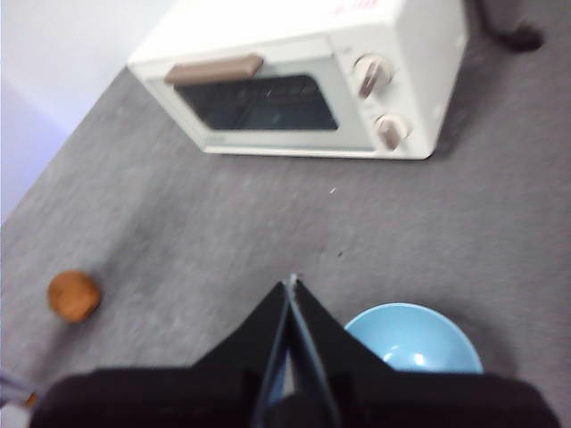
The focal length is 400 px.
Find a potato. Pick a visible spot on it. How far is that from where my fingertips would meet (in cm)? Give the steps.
Where the fingertips would meet: pixel (292, 290), depth ≈ 13.4 cm
Potato: pixel (74, 297), depth ≈ 54.4 cm
Forward = object depth - fingertip depth = 54.4 - 13.4 = 41.0 cm
Right of the fingertips ≈ -29.4 cm
Down from the fingertips ≈ 8.8 cm
Straight-line distance = √(forward² + right² + down²) = √(41.0² + (-29.4)² + 8.8²) = 51.2 cm
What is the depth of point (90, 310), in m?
0.564
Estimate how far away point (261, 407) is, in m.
0.078
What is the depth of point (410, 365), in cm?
35.5
